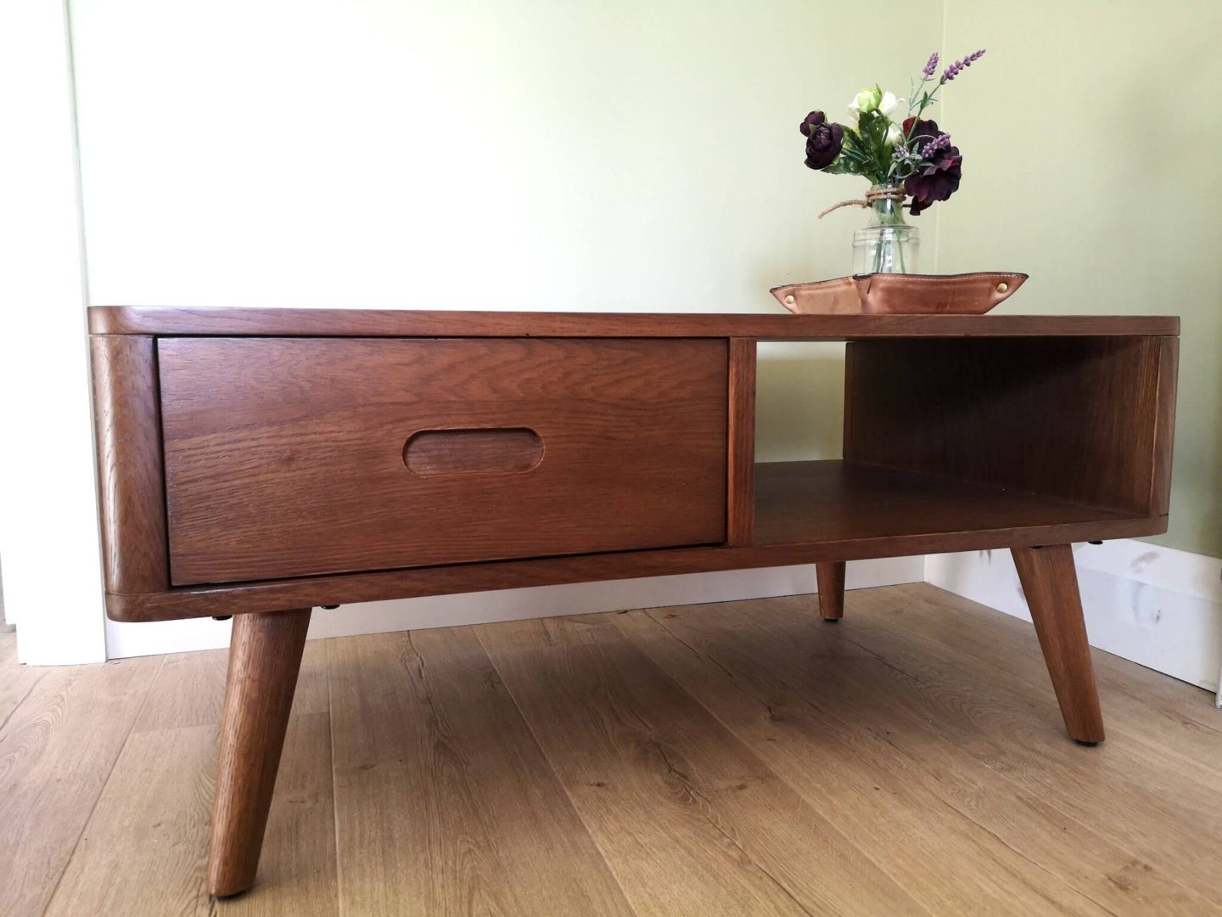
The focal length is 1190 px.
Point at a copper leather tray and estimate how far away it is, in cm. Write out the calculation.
Pixel: (901, 294)
Edges: (769, 291), (1025, 279)
Size in pixels = sqrt((1025 - 769)**2 + (291 - 279)**2) = 256 px
True size ~ 25.1 cm
Depth = focal length * true size / size in pixels = 1190 * 25.1 / 256 = 116.7 cm
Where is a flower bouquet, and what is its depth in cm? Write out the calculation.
Pixel: (891, 164)
Edges: (871, 272), (933, 54)
Size in pixels = sqrt((933 - 871)**2 + (272 - 54)**2) = 227 px
True size ~ 24.5 cm
Depth = focal length * true size / size in pixels = 1190 * 24.5 / 227 = 128.4 cm
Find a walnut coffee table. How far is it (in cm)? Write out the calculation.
Pixel: (588, 469)
Edges: (104, 497), (1167, 432)
Size in pixels = sqrt((1167 - 104)**2 + (497 - 432)**2) = 1065 px
True size ~ 91.3 cm
Depth = focal length * true size / size in pixels = 1190 * 91.3 / 1065 = 102.0 cm
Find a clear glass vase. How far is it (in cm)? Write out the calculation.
Pixel: (886, 236)
Edges: (886, 186), (886, 272)
Size in pixels = 272 - 186 = 86 px
True size ~ 9.4 cm
Depth = focal length * true size / size in pixels = 1190 * 9.4 / 86 = 130.1 cm
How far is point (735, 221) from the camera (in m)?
1.70
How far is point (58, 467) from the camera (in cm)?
144.0
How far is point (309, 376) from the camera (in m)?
0.95
